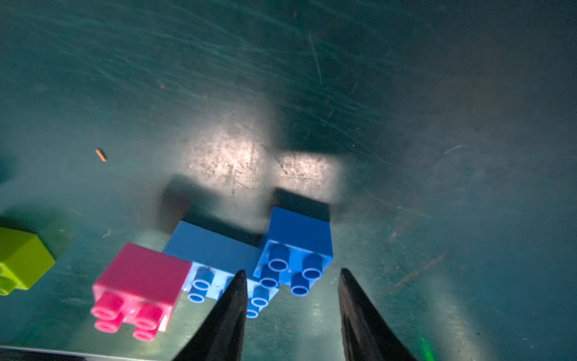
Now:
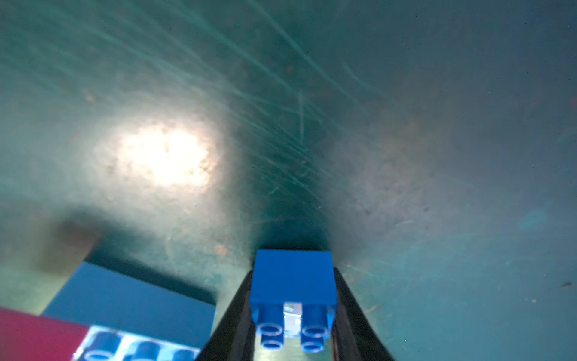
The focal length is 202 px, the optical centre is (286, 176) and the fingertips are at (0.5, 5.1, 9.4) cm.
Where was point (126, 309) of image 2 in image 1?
[212, 253]
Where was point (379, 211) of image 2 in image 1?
[419, 140]
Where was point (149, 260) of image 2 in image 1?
[223, 216]
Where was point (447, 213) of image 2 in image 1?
[508, 128]
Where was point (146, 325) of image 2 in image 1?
[226, 264]
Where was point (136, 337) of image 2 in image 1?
[223, 273]
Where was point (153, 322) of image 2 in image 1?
[230, 262]
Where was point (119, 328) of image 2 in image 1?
[210, 265]
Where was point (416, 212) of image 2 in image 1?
[467, 134]
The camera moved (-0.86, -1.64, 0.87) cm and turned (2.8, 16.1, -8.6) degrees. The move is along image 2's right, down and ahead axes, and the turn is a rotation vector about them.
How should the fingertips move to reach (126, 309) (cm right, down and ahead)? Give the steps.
In image 1: (212, 253)
Lens distortion: small
Corrected for the turn = (212, 253) rotated by (-2.8, -16.1, 8.6) degrees = (121, 260)
Shift in y = 260 - 309 = -49 px
Pixels from centre = 260 - 176 = 84 px
Depth = (focal length * move down - pixels from centre * move ahead) / shift = (202 * (-1.64) - 84 * 0.87) / (-49) = (-331.28 - 73.08) / (-49) = -404.36 / (-49) = 8.3 cm
Right of the camera ≈ -6.5 cm
Down from the camera ≈ 5.1 cm
From the fingertips = (right, down, depth) - fingertips = (-6.5, 5.1, 8.3) - (0.5, 5.1, 9.4) = (-7.0, 0.0, -1.1) cm
Between the fingers? no
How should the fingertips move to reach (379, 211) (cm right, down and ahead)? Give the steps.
In image 1: (419, 140)
Lens distortion: small, but non-square pixels can throw off triangulation
Depth ≈ 8.3 cm
Right of the camera = (x - centre x) * depth / focal length = (379 - 286) * 8.3 / 202 = 3.8 cm
Down from the camera = (y - centre y) * depth / focal length = (211 - 176) * 8.3 / 202 = 1.4 cm
From the fingertips = (right, down, depth) - fingertips = (3.8, 1.4, 8.3) - (0.5, 5.1, 9.4) = (3.3, -3.7, -1.1) cm
Between the fingers? no
